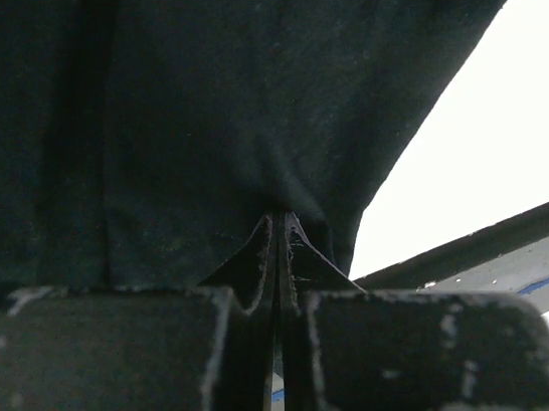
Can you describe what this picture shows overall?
A dark piece of fabric fills most of the view, with the dark jaws of a gripper meeting it near the bottom. To the right there is a bright white area, with a dark diagonal strip and a greyish surface below it.
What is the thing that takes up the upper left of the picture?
It is a dark, nearly black piece of cloth with soft folds.
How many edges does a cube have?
A cube has twelve edges.
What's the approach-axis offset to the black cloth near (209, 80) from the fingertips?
1 centimeter
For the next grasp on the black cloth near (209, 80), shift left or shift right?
Left
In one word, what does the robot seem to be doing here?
Grasping
